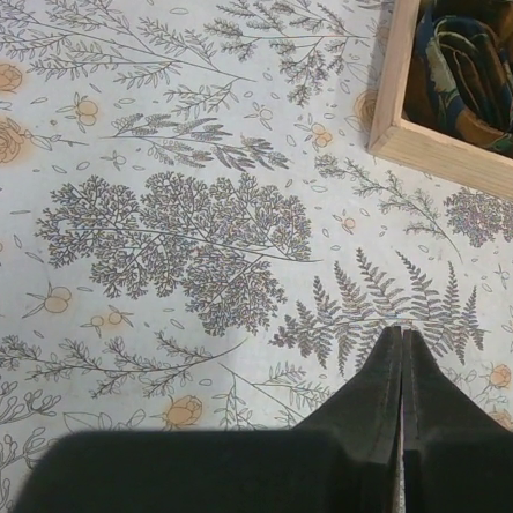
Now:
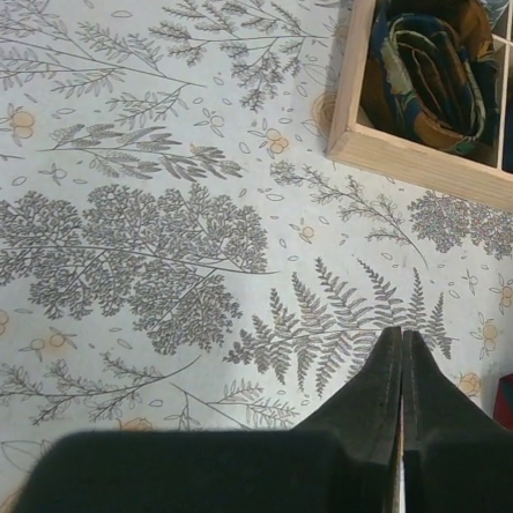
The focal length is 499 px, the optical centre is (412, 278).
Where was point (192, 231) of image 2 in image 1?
[241, 219]
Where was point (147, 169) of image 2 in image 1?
[200, 158]
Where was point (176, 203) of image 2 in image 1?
[226, 192]
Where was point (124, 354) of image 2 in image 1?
[176, 333]
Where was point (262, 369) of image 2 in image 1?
[305, 353]
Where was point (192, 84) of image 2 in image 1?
[243, 79]
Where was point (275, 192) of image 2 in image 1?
[319, 183]
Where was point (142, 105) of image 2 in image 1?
[197, 97]
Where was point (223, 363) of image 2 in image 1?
[268, 346]
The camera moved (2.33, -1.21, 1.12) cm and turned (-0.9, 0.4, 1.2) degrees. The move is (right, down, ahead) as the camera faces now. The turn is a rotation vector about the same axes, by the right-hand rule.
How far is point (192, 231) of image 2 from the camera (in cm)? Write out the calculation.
Match in image 1: (241, 219)
Lens distortion: small
Corrected for the turn = (241, 219) rotated by (0.9, -0.4, -1.2) degrees = (235, 215)
Parallax in x = 235 − 192 = 43 px
Pixels from centre = 235 − 412 = -177 px
Depth = (focal length × move right − pixels from centre × move ahead) ÷ parallax = (499 × 2.33 − (-177) × 1.12) ÷ 43 = (1162.67 − (-198.24)) ÷ 43 = 1360.91 ÷ 43 = 31.6 cm
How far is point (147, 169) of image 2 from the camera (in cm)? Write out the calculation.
Match in image 1: (200, 158)
Lens distortion: small
Corrected for the turn = (200, 158) rotated by (0.9, -0.4, -1.2) degrees = (192, 154)
Parallax in x = 192 − 147 = 45 px
Pixels from centre = 192 − 412 = -220 px
Depth = (focal length × move right − pixels from centre × move ahead) ÷ parallax = (499 × 2.33 − (-220) × 1.12) ÷ 45 = (1162.67 − (-246.4)) ÷ 45 = 1409.07 ÷ 45 = 31.3 cm
